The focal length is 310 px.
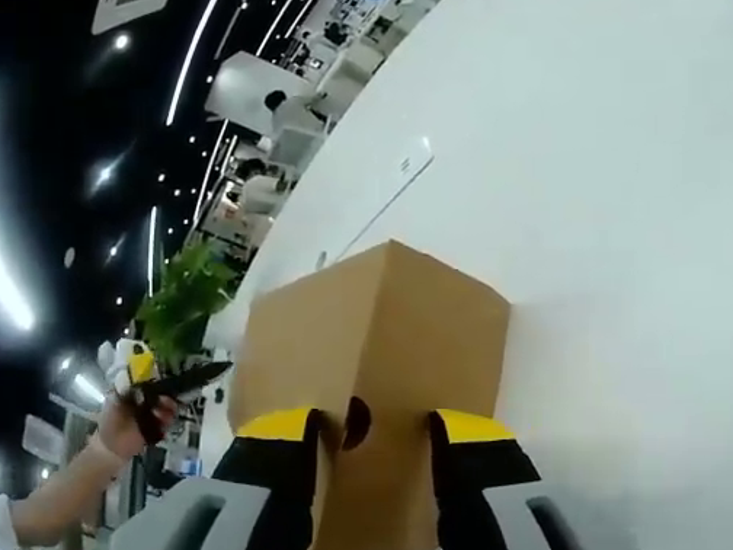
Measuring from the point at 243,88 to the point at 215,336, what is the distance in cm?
541.4

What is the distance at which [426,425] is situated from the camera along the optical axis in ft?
0.388

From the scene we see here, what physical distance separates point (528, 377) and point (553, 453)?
45 mm

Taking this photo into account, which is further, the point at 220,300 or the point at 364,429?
the point at 220,300

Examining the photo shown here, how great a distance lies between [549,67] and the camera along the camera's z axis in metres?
0.188

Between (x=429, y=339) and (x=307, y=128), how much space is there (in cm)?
256.4

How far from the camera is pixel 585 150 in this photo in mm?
148

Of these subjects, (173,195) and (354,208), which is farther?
(173,195)

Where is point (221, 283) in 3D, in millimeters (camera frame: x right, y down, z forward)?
(-377, 21, 740)

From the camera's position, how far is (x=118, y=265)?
3.991m

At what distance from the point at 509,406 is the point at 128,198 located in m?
5.387

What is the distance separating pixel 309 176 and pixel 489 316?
2.897 feet

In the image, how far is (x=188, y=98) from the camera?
154.21 inches

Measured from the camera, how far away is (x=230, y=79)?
14.081 ft

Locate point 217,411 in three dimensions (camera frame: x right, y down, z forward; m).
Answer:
(-0.580, 0.532, 1.015)

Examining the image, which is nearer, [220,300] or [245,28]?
[220,300]

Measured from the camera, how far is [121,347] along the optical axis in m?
0.328

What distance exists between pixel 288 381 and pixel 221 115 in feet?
20.114

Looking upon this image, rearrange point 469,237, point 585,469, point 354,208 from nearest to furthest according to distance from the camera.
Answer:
1. point 585,469
2. point 469,237
3. point 354,208

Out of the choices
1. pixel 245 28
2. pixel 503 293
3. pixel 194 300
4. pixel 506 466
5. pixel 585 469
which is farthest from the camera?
pixel 245 28

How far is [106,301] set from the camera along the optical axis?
153.46 inches

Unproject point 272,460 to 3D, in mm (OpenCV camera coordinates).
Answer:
(-27, 54, 74)

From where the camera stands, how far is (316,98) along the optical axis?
2576 mm
